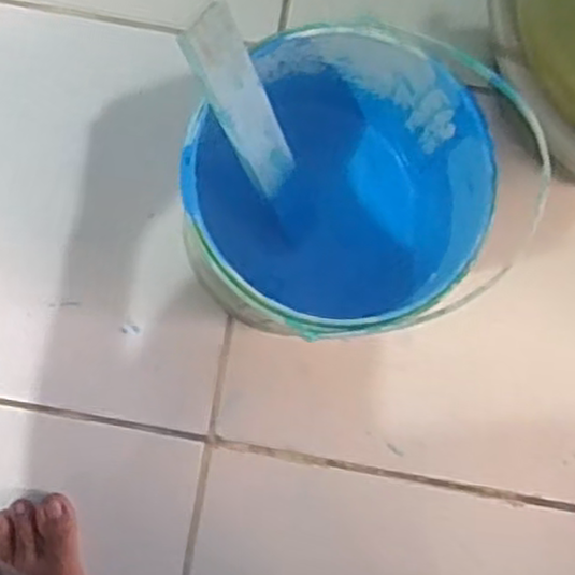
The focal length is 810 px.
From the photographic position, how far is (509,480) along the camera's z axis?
0.642 metres

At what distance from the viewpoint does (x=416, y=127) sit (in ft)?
1.803

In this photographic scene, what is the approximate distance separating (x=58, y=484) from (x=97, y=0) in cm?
39.4

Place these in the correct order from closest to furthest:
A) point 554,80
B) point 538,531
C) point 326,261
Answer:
1. point 554,80
2. point 326,261
3. point 538,531

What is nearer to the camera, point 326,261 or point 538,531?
point 326,261

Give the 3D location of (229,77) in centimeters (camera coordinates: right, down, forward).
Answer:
(-3.2, -11.3, 43.5)

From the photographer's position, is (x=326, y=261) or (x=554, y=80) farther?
(x=326, y=261)

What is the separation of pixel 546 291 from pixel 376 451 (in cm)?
18.2

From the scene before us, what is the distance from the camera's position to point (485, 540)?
2.080 ft

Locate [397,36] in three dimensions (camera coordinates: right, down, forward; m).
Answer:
(0.062, -0.144, 0.470)

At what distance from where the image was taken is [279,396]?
62.4 centimetres

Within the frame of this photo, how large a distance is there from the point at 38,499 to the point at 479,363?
35.2 cm

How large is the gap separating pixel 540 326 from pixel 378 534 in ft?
0.666

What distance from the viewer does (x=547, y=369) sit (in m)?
0.656

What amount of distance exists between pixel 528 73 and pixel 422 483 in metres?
0.306

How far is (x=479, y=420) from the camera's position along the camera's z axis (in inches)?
25.55

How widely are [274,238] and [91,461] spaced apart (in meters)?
0.219

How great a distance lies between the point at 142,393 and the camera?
0.613 meters

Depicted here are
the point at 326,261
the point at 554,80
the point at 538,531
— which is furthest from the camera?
the point at 538,531

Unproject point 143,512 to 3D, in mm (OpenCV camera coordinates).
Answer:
(-109, 170, 607)

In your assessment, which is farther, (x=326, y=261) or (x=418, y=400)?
(x=418, y=400)

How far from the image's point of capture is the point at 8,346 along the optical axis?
605 mm

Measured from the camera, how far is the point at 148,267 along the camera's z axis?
24.31 inches
